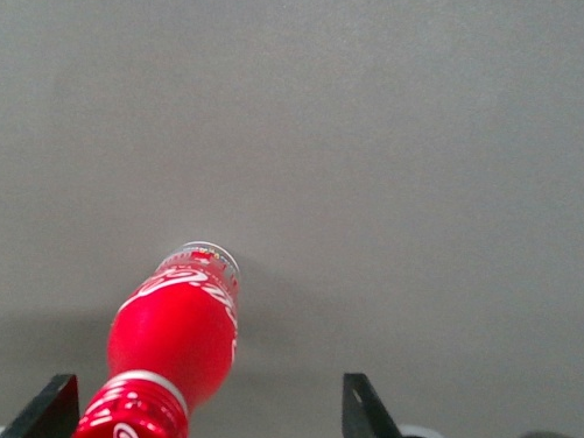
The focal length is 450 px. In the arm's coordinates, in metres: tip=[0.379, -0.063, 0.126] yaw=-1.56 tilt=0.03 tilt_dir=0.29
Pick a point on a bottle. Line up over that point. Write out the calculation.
Bottle: pixel (173, 337)
Spot straight below the gripper: (205, 381)
Gap right in the image ~ -0.010 m
Gap up in the image ~ 0.018 m
Image right, in the arm's axes = (cos(yaw), sin(yaw)) = (cos(-1.56), sin(-1.56)) = (0.011, -1.000)
Image up, in the arm's axes = (-sin(yaw), cos(yaw)) = (1.000, 0.011)
Move = gap right * image right + gap up * image up = -0.010 * (0.011, -1.000) + 0.018 * (1.000, 0.011) = (0.018, 0.010) m
Goal = tip + move = (0.379, -0.063) + (0.018, 0.010) = (0.397, -0.053) m
Distance to move = sqrt(0.018**2 + 0.010**2) = 0.021 m
Lined up already (within 0.02 m)? 0.021 >= 0.02, so no
